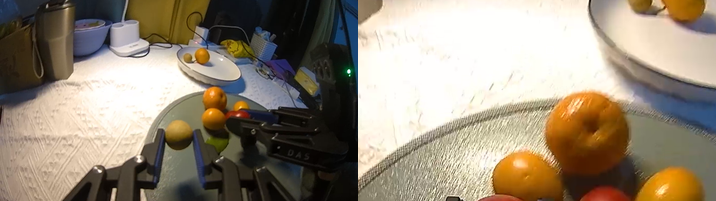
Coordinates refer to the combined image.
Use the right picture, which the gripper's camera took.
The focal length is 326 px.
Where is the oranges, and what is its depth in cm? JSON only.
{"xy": [584, 131], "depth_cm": 15.1}
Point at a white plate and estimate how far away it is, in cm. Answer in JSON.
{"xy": [714, 70], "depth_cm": 20.4}
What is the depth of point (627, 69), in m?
0.207
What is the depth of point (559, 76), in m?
0.235
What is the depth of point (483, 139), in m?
0.204
